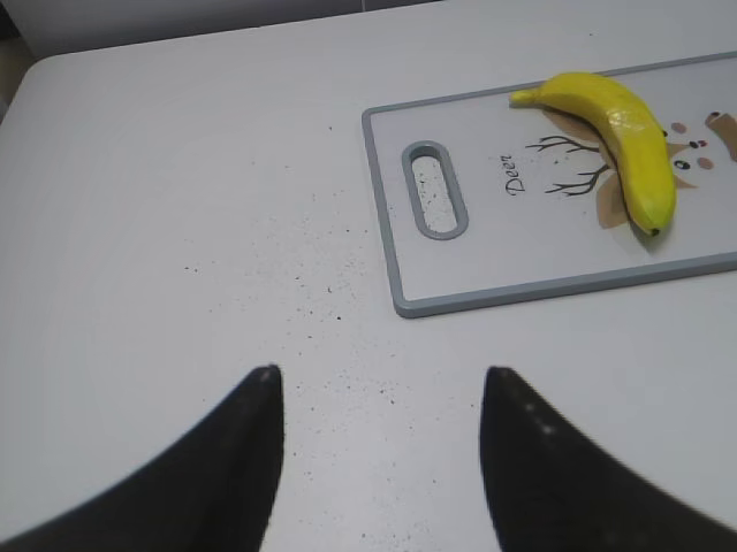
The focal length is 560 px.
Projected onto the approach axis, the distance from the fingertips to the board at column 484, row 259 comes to 0.294 m.
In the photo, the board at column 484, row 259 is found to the right of the gripper.
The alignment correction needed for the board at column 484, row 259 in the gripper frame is 0.080 m to the right and 0.074 m down.
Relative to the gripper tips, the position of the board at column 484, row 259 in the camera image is higher.
